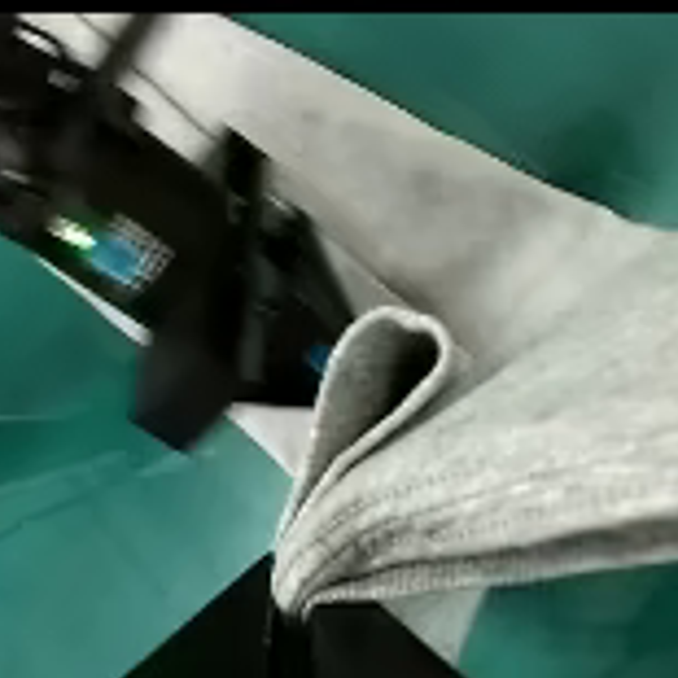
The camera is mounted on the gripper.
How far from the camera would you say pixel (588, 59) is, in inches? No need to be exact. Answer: Roughly 17 inches from the viewpoint.
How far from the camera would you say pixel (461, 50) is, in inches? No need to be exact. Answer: Roughly 17 inches from the viewpoint.
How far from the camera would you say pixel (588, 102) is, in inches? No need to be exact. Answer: Roughly 16 inches from the viewpoint.
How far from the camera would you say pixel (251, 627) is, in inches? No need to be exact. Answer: Roughly 5 inches from the viewpoint.
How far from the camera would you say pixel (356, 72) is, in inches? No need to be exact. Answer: Roughly 18 inches from the viewpoint.
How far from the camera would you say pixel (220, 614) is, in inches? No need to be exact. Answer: Roughly 5 inches from the viewpoint.
